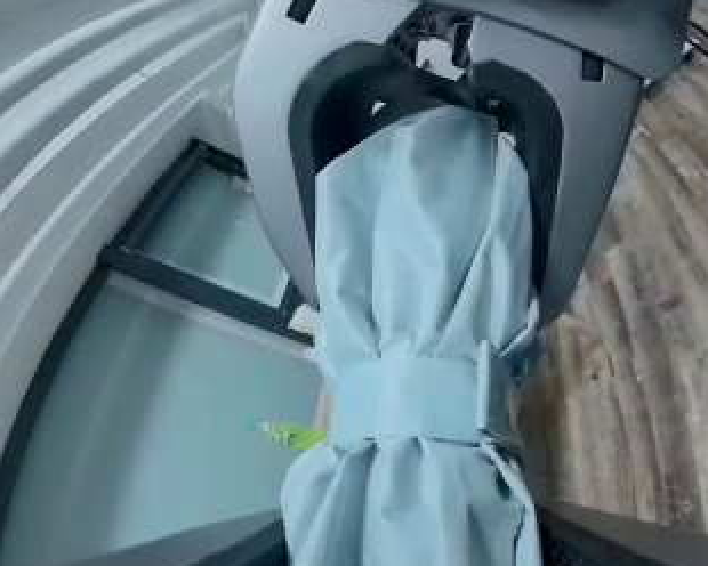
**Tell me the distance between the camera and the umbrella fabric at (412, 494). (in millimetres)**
78 mm

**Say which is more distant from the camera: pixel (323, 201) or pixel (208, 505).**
pixel (208, 505)

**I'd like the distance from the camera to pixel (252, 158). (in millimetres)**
105 mm

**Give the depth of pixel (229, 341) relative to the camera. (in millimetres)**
1567 mm

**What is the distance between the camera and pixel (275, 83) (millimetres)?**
91 mm

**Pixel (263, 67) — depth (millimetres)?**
90 mm

